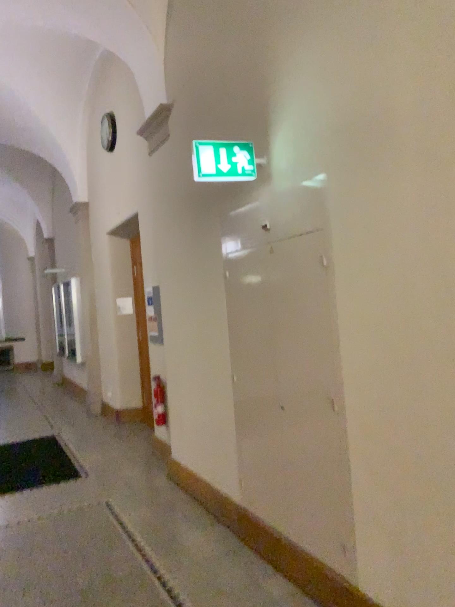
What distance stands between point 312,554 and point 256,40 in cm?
287

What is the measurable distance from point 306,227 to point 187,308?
1.69 m

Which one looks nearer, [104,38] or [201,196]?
[201,196]

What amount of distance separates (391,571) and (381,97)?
2.00 metres

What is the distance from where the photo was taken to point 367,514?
228 cm

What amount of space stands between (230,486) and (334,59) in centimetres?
279

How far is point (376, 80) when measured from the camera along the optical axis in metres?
2.06

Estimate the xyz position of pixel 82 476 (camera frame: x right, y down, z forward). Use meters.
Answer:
(-1.40, 1.76, 4.90)

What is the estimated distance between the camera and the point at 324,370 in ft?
8.25

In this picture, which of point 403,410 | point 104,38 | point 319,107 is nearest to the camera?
point 403,410

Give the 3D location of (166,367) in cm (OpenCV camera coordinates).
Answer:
(-56, 65, 464)

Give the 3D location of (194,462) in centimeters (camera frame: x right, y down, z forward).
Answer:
(-27, 137, 416)

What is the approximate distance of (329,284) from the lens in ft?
7.98

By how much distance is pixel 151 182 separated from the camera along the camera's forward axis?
15.6 feet

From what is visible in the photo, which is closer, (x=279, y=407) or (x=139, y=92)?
(x=279, y=407)

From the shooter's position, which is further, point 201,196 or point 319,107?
point 201,196

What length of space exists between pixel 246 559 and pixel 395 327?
1982 mm

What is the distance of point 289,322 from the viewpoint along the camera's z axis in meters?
2.76

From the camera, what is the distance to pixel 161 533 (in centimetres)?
362

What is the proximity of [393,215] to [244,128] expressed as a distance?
1.41 m

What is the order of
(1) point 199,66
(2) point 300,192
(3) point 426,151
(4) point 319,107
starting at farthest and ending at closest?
(1) point 199,66
(2) point 300,192
(4) point 319,107
(3) point 426,151

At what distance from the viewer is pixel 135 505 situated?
4168 mm

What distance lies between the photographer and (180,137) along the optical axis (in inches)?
158
